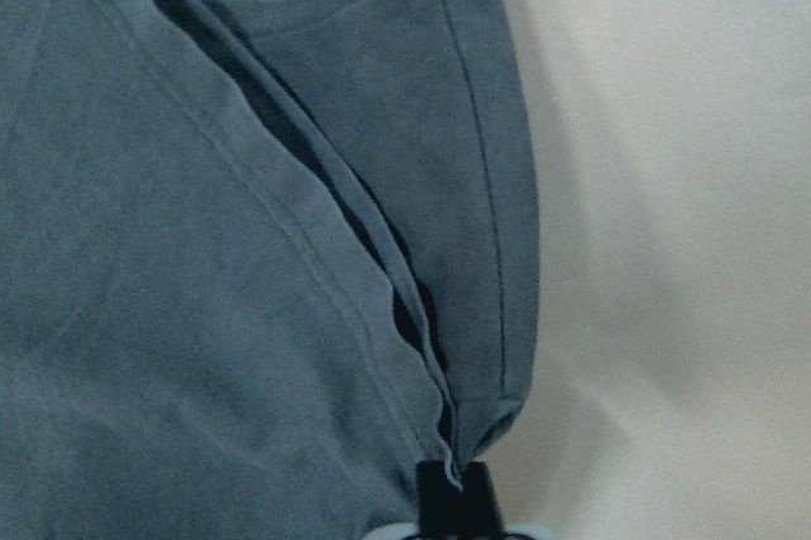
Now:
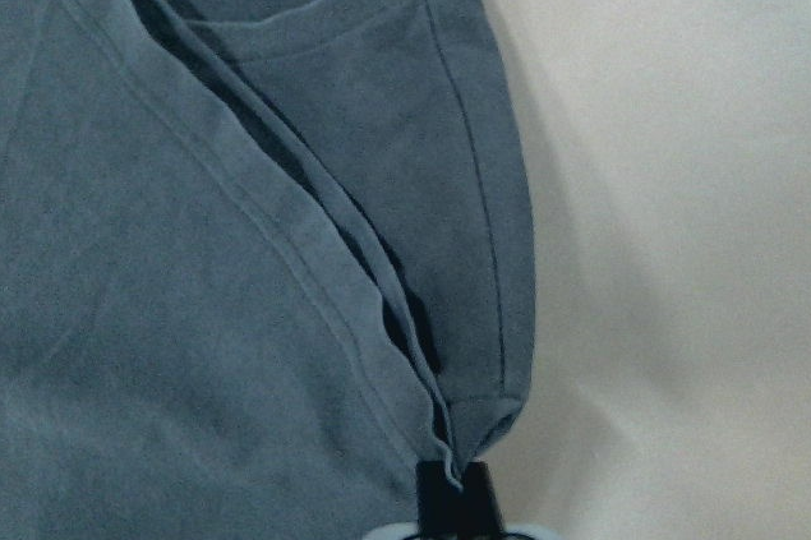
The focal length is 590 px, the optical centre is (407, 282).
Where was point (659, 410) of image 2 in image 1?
[666, 408]
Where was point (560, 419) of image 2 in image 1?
[564, 415]
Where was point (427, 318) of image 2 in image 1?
[430, 309]
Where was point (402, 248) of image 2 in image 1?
[406, 236]
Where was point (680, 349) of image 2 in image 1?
[689, 345]
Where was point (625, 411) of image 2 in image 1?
[631, 408]
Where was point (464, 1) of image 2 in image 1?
out of view
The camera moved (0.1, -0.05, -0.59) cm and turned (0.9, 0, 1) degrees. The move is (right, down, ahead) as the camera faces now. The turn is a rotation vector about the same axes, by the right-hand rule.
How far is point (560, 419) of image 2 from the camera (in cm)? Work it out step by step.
Match in image 1: (564, 415)
Lens distortion: small
Without the rotation = (564, 415) rotated by (-0.9, 0, -1) degrees = (567, 422)
Parallax in x = 567 - 560 = 7 px, too small to triangulate
Estimated depth ≈ 20.5 cm
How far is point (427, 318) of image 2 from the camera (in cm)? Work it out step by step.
Match in image 1: (430, 309)
Lens distortion: small
Without the rotation = (430, 309) rotated by (-0.9, 0, -1) degrees = (431, 318)
Parallax in x = 431 - 427 = 4 px, too small to triangulate
Estimated depth ≈ 19.3 cm
